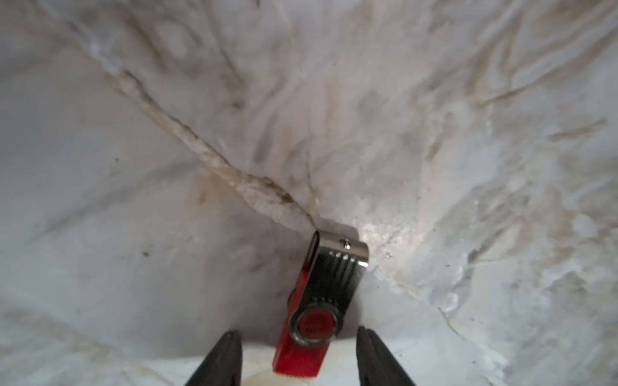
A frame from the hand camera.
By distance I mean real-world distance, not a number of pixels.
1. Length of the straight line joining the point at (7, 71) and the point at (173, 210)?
5 cm
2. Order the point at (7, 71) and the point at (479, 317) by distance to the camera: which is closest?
The point at (7, 71)
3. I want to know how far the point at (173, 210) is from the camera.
8 cm
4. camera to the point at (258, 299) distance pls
9 cm
